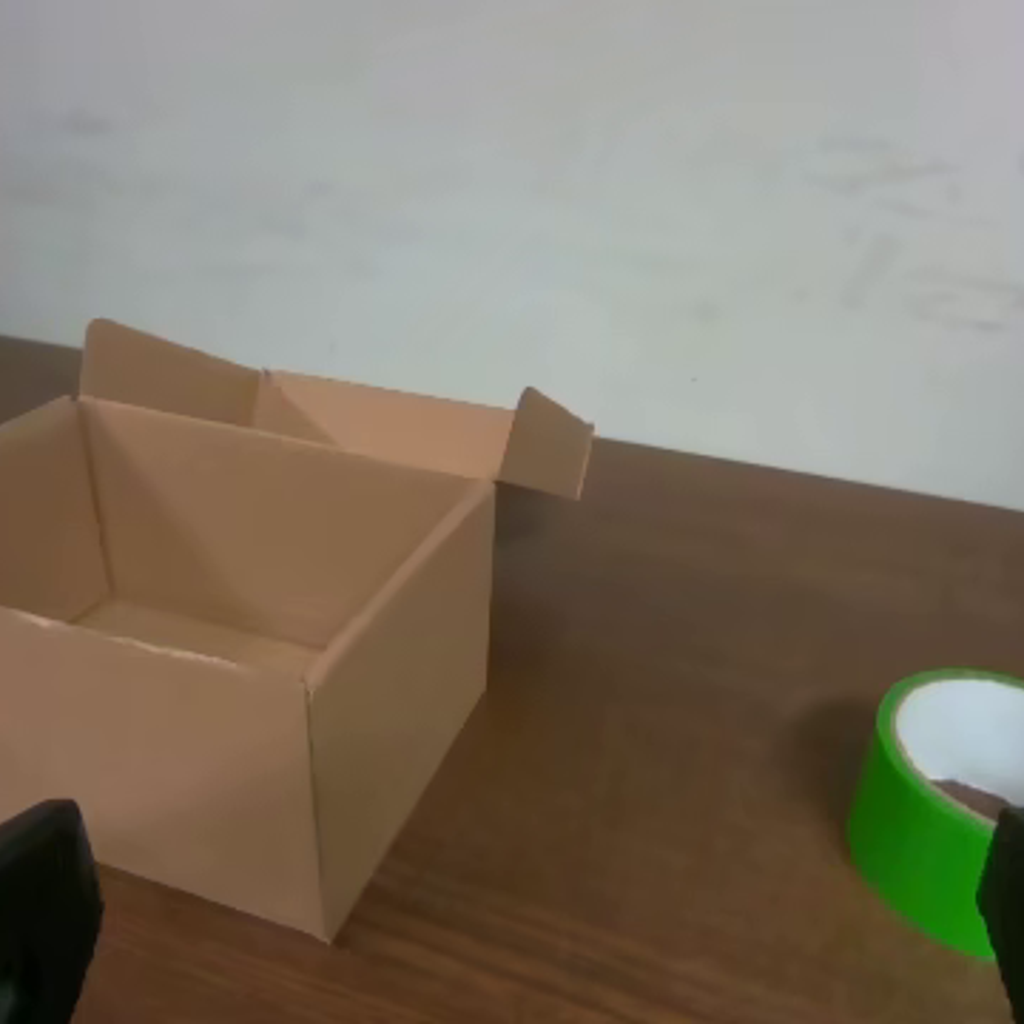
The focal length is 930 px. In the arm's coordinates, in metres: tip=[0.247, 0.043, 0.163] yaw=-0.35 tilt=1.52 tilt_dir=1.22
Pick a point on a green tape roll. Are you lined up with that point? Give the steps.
Green tape roll: at (974, 729)
Spot straight below the gripper: below the image
Gap right in the image ≈ 0.170 m
Gap up in the image ≈ 0.202 m
Image right, in the arm's axes = (cos(yaw), sin(yaw)) = (cos(-0.35), sin(-0.35)) = (0.939, -0.343)
Image up, in the arm's axes = (-sin(yaw), cos(yaw)) = (0.343, 0.939)
Move = gap right × image right + gap up × image up = 0.170 × (0.939, -0.343) + 0.202 × (0.343, 0.939) = (0.229, 0.131) m
New position = tip + move = (0.247, 0.043) + (0.229, 0.131) = (0.476, 0.174) m
Length of the move = √(0.229² + 0.131²) = 0.264 m
Lined up (within 0.02 m)? 0.264 ≥ 0.02, so no
